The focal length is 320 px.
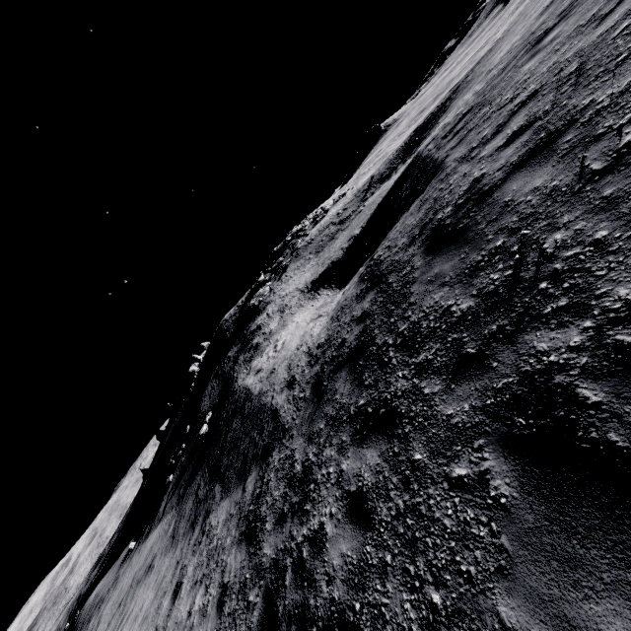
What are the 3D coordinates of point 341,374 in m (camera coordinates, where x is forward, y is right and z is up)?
(6.32, 0.52, -1.18)

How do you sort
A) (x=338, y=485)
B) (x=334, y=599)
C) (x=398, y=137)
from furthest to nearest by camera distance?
(x=398, y=137), (x=338, y=485), (x=334, y=599)

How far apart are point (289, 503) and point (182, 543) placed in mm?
8338

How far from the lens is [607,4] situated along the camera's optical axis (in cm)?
489

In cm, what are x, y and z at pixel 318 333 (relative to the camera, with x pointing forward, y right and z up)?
(1039, 11, -60)

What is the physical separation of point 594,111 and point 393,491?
4.67m

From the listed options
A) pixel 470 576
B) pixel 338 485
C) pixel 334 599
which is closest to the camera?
pixel 470 576

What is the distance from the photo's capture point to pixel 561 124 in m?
3.98

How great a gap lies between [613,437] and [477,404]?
1.04 metres

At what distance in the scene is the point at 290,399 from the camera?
343 inches

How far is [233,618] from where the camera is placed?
481 centimetres

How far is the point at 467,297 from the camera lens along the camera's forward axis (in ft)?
12.4

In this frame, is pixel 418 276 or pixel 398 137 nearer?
pixel 418 276

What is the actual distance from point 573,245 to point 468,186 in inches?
128

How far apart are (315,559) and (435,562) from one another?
196cm

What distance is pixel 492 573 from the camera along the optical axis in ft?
6.51

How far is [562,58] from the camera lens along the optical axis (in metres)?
5.15

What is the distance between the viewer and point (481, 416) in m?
2.69

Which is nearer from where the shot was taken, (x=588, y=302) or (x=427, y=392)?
(x=588, y=302)

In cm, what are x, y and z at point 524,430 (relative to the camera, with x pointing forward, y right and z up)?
(228, 151, -83)

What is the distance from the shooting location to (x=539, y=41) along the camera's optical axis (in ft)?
22.8

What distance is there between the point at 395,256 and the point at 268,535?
236 inches
